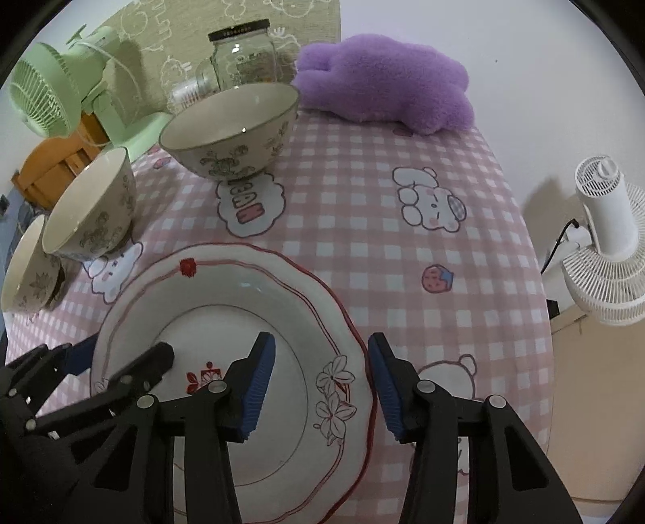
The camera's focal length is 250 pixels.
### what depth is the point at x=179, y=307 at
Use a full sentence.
From the viewpoint of this photo, the point at x=179, y=307 is 13.4 cm away.

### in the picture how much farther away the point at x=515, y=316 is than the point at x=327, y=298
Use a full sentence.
Seen from the camera, the point at x=515, y=316 lies further off than the point at x=327, y=298 by about 2.4 cm.

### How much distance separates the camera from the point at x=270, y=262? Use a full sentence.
From where the picture was taken, the point at x=270, y=262 is about 12.6 cm away.

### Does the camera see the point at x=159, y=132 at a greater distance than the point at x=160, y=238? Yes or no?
Yes.

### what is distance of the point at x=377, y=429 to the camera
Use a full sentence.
The point at x=377, y=429 appears at a camera distance of 11.5 cm.

